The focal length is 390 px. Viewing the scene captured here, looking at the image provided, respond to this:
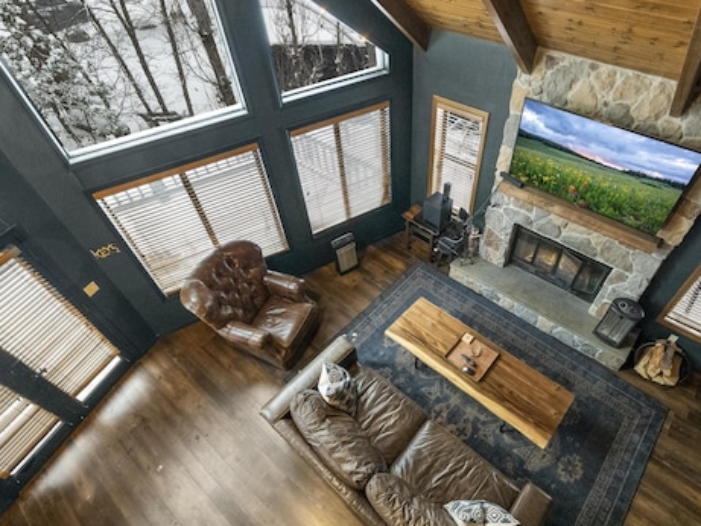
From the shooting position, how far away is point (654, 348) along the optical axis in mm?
3981

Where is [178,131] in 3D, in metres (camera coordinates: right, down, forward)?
(-1.58, -1.23, 3.95)

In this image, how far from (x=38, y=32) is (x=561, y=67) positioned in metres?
4.38

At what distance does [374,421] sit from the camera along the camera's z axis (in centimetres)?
350

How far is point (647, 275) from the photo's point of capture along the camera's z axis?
383cm

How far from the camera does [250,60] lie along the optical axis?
3916 millimetres

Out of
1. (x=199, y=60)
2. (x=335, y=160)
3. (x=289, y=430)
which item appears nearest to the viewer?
(x=289, y=430)

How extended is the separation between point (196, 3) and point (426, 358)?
3.85 metres

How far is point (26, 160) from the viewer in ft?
11.4

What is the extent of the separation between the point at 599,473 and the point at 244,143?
486 centimetres

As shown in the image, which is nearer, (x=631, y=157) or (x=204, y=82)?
(x=631, y=157)

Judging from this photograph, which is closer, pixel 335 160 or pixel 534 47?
pixel 534 47

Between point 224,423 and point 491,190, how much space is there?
4159 millimetres

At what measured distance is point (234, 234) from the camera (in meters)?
4.97

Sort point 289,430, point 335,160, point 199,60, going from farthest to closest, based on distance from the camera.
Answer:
point 335,160 → point 199,60 → point 289,430

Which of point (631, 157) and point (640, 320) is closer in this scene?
point (631, 157)

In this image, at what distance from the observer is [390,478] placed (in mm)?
2809

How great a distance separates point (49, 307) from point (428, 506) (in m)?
3.77

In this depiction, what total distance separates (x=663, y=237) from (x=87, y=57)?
215 inches

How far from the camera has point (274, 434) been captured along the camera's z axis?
158 inches

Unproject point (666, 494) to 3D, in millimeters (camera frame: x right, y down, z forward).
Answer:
(2913, 2133, 3171)

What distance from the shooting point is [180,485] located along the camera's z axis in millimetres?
3787

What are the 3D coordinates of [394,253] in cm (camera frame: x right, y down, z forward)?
(72, -14, 596)
